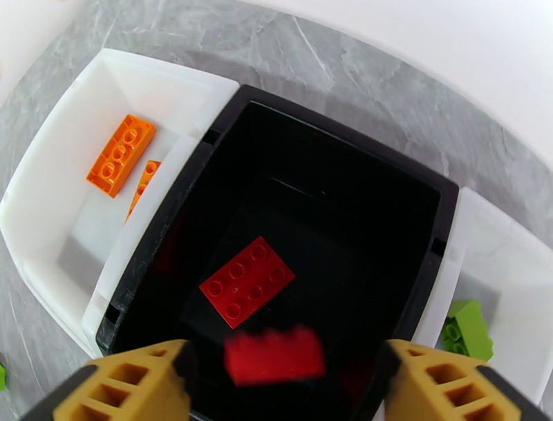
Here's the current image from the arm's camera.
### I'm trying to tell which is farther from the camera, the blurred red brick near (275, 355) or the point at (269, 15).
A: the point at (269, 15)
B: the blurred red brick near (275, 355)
A

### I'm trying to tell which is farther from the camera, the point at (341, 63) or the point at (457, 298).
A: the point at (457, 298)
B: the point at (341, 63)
B

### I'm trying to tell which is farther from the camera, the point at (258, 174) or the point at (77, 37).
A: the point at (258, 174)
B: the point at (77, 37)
B

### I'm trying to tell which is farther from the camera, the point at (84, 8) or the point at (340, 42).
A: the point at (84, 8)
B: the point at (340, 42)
A

